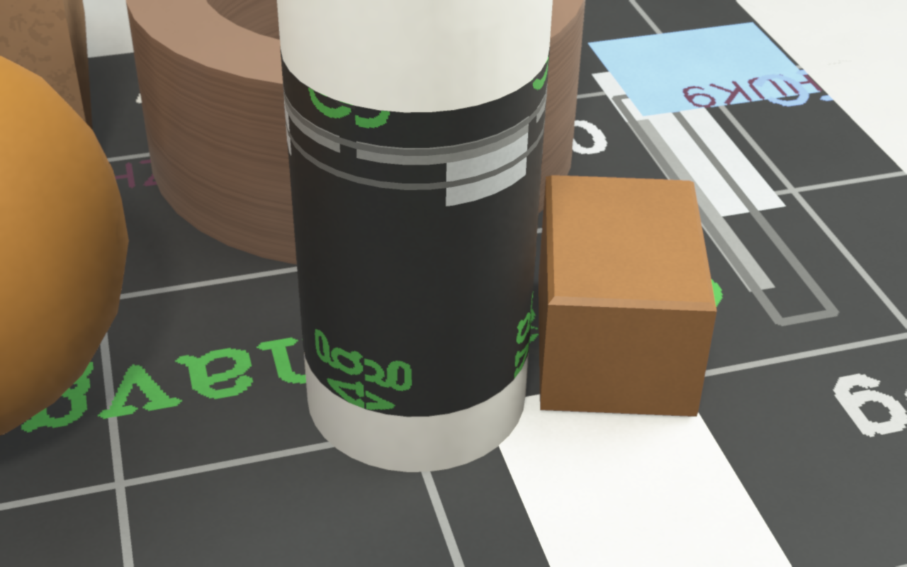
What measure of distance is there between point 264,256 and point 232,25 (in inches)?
2.10

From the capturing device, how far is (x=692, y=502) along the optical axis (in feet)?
0.809

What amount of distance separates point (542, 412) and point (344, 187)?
2.98 inches

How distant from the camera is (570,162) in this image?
0.334 meters

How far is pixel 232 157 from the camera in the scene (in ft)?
0.950

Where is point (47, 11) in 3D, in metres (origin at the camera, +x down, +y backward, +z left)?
(-0.063, -0.300, 0.094)

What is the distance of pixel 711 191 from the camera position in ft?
1.077

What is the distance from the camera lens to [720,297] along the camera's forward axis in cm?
29.5

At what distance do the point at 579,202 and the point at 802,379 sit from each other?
0.060 meters

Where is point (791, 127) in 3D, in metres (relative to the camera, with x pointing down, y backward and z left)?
(-0.042, -0.352, -0.092)

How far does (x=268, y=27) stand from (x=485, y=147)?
16.2cm

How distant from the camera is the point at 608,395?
26.0 cm

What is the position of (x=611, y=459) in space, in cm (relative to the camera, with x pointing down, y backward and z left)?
(3.5, -25.5, -3.1)

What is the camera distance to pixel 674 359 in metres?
0.254

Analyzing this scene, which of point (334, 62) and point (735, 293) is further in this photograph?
point (735, 293)

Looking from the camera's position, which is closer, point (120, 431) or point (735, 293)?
point (120, 431)

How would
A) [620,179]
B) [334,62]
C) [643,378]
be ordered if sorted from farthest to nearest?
[620,179]
[643,378]
[334,62]

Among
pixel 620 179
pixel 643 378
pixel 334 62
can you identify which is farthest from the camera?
pixel 620 179

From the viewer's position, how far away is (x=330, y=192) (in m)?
0.216

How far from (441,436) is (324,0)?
0.090 m

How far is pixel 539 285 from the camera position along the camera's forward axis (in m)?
0.290

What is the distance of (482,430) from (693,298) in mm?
48

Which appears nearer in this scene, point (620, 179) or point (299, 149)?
point (299, 149)
